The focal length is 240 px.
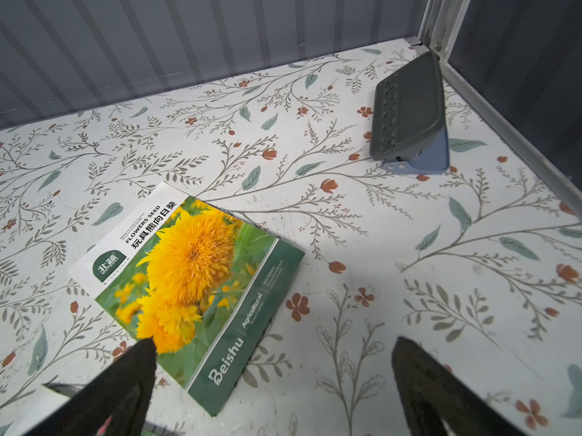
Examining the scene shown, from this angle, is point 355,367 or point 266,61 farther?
point 266,61

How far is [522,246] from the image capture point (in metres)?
0.187

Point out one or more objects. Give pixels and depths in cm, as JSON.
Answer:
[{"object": "sunflower packet", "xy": [196, 287], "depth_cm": 18.9}, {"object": "dark block", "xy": [407, 109], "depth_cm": 22.7}]

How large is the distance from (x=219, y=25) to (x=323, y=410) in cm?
44.5

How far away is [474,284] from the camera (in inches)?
6.91

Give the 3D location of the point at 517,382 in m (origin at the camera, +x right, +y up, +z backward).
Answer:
(0.126, -0.086, -0.145)

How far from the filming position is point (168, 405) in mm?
150

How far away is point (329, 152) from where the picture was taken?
10.20 inches

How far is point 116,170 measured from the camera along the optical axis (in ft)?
0.904

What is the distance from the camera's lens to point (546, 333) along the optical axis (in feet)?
0.515

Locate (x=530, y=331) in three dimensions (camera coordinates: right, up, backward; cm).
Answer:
(14.5, -6.4, -15.8)

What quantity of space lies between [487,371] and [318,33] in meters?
0.431

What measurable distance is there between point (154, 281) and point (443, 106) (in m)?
0.270

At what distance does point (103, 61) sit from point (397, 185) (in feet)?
1.487

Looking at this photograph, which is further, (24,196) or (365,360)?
(24,196)

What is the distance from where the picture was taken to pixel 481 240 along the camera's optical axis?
7.58 inches

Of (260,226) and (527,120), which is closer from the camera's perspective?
(260,226)

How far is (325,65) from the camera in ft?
1.175
